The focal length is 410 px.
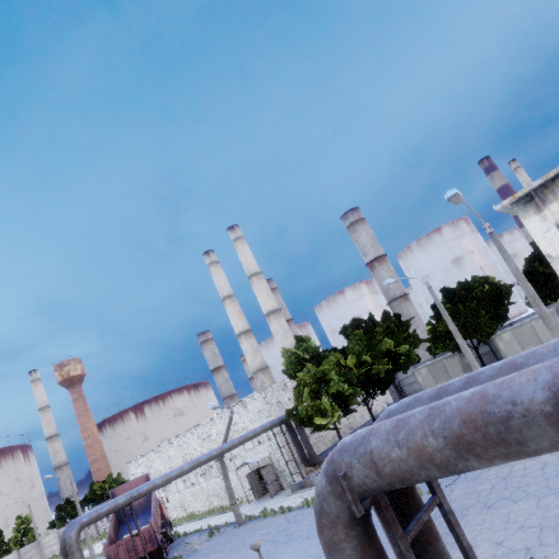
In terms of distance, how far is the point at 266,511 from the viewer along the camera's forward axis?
86.2 ft

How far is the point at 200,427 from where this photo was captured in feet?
126

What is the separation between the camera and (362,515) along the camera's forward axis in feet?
11.6

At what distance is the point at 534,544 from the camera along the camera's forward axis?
34.0ft

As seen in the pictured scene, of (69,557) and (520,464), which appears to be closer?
(520,464)

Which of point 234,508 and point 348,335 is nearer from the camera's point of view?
point 234,508

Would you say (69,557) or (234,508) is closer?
(69,557)

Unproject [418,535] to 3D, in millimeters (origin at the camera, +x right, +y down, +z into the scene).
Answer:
(1565, 2905, 4469)

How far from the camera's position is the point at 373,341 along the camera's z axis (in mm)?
33919

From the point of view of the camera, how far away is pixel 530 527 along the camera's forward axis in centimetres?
1116

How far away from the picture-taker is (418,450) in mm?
3246

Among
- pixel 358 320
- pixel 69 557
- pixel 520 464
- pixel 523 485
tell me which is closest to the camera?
pixel 523 485

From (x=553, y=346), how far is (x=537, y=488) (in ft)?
42.7

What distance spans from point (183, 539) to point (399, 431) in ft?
115

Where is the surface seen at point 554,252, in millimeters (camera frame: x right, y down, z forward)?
(12676, -1152, 18790)

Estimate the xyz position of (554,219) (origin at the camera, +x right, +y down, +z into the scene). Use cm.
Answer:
(1259, -266, 1873)

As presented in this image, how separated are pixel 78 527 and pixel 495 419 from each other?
22.2 meters

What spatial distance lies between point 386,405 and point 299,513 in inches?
914

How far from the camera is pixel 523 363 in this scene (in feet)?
12.2

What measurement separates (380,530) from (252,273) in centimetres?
4569

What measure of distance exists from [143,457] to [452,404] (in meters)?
49.8

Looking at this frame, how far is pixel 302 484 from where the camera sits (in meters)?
28.9

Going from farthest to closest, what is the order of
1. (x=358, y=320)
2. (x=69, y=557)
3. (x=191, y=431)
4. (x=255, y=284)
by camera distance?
(x=255, y=284), (x=191, y=431), (x=358, y=320), (x=69, y=557)
